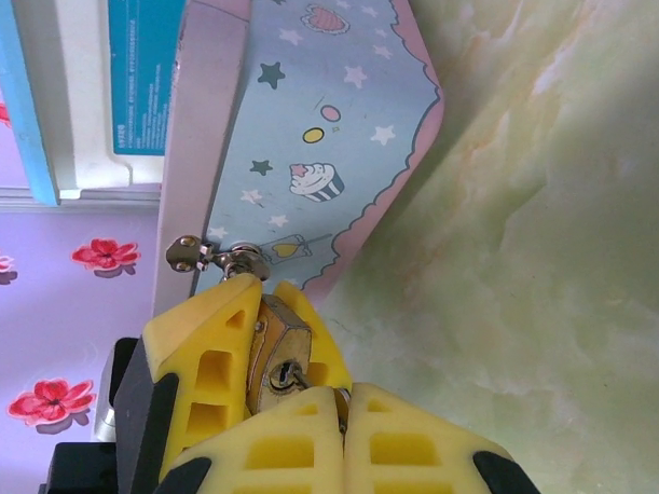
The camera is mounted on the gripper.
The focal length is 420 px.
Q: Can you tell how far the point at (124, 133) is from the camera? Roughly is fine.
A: I'd say 353 mm.
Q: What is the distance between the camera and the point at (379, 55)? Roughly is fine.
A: The point at (379, 55) sits about 138 mm away.
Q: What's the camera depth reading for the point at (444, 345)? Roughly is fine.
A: It's roughly 166 mm from the lens.
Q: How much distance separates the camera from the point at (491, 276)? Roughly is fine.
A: That's 144 mm.
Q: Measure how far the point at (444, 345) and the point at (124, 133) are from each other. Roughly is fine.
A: Around 318 mm, point to point.
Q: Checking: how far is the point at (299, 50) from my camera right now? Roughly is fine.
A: I'd estimate 125 mm.
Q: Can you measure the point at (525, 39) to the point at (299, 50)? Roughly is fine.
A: It comes to 70 mm.
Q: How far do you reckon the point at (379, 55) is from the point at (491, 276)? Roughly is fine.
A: roughly 84 mm
